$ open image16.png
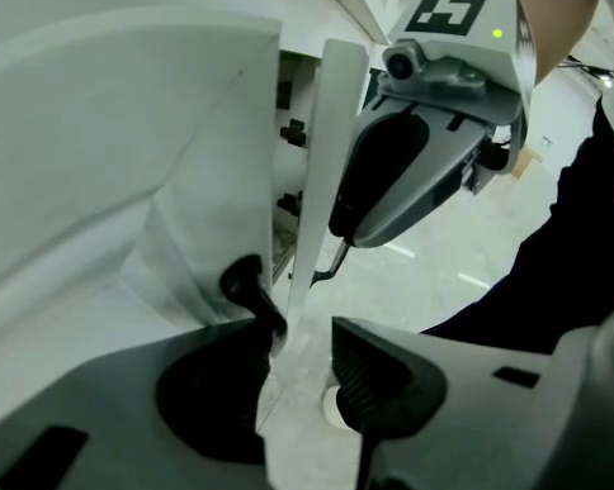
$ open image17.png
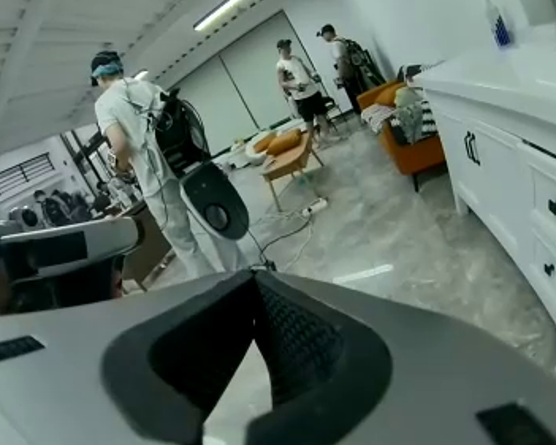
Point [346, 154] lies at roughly 2809 millimeters from the camera.
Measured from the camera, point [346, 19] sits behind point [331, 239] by 1610 millimeters.
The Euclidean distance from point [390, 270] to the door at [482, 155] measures 723 millimeters.
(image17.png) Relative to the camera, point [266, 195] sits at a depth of 2944 millimeters.
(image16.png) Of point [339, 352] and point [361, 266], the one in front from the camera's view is point [339, 352].
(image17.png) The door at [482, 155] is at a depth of 692 millimeters.
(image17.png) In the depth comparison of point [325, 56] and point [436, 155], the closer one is point [436, 155].
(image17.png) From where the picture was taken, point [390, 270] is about 1240 millimeters away.
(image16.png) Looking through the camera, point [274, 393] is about 482 millimeters away.
